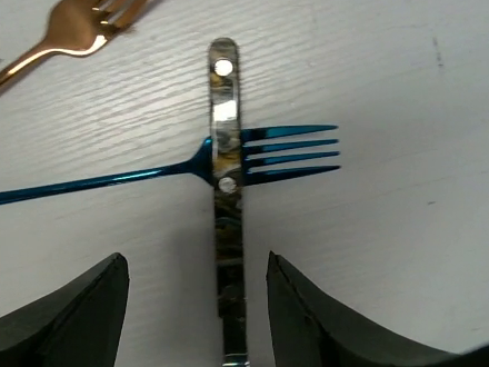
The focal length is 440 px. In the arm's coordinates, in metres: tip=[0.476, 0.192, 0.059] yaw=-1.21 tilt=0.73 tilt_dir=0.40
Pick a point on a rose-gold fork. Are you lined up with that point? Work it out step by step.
Rose-gold fork: pixel (105, 5)
Spot straight below the gripper: (204, 238)
Error right in the picture ≈ -0.040 m
Error up in the picture ≈ 0.096 m
Picture right, in the arm's axes = (cos(yaw), sin(yaw)) = (cos(-1.21), sin(-1.21)) = (0.353, -0.936)
Picture up, in the arm's axes = (-sin(yaw), cos(yaw)) = (0.936, 0.353)
Move = error right × picture right + error up × picture up = -0.040 × (0.353, -0.936) + 0.096 × (0.936, 0.353) = (0.076, 0.071) m
Goal = tip + move = (0.476, 0.192) + (0.076, 0.071) = (0.552, 0.263) m
Distance to move = √(0.076² + 0.071²) = 0.104 m
Lined up (within 0.02 m)? 0.104 ≥ 0.02, so no
